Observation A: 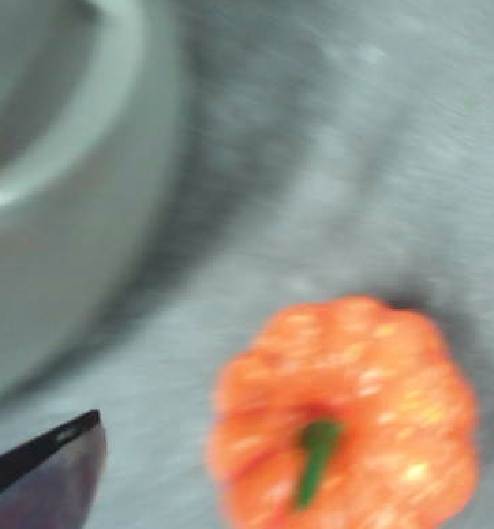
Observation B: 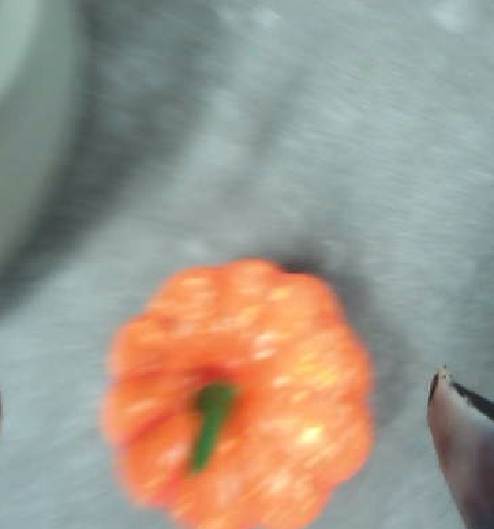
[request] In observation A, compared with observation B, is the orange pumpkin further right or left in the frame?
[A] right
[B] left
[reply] [A]
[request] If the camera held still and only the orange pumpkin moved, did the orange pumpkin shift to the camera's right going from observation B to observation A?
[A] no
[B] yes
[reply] [B]
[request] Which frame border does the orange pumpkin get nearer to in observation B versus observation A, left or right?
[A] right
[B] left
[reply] [B]
